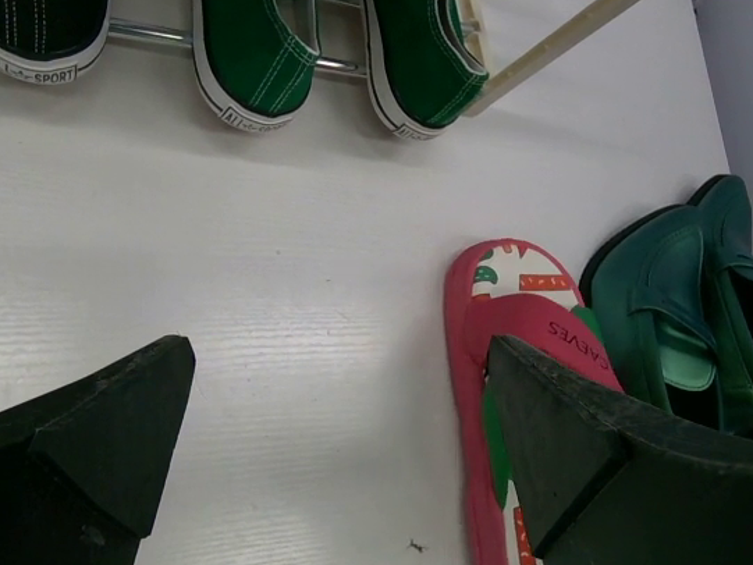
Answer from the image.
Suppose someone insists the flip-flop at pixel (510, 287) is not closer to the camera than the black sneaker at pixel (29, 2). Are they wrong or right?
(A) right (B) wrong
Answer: A
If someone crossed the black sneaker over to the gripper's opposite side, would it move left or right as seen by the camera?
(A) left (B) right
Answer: B
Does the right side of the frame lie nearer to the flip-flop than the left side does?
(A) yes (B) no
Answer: A
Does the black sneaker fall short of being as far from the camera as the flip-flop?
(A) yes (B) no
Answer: A
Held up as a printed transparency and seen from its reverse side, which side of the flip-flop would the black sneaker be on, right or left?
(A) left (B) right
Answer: B
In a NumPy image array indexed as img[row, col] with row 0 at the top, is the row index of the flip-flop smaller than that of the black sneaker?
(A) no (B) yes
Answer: A
